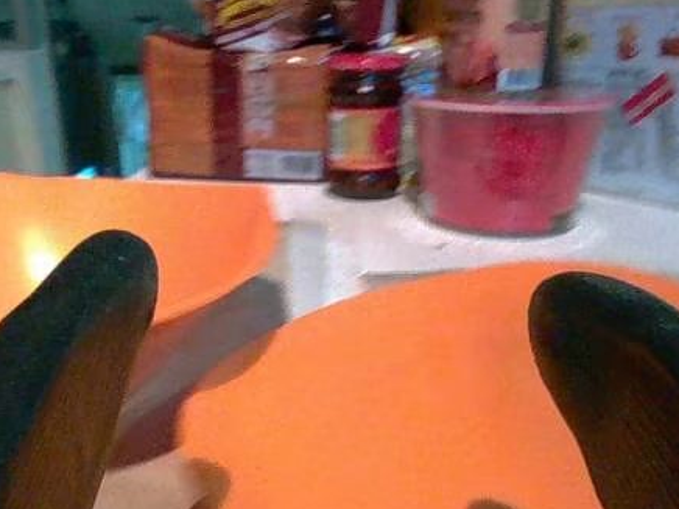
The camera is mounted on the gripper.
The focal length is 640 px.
depth of the point at <433, 61> (m): 0.50
depth reading for the point at <24, 245> (m): 0.28
real distance the point at <329, 58> to the point at <92, 416> (m): 0.45
